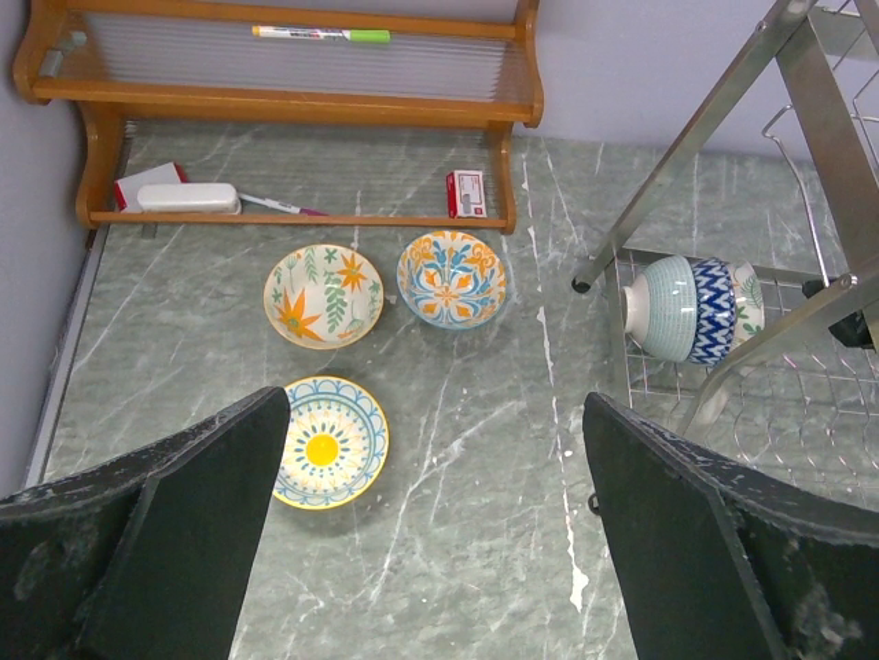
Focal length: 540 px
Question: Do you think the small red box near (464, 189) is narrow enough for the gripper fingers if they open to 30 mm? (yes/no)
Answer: no

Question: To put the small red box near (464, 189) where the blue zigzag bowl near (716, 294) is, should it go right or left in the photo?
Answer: right

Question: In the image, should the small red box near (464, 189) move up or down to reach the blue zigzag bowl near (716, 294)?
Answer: down

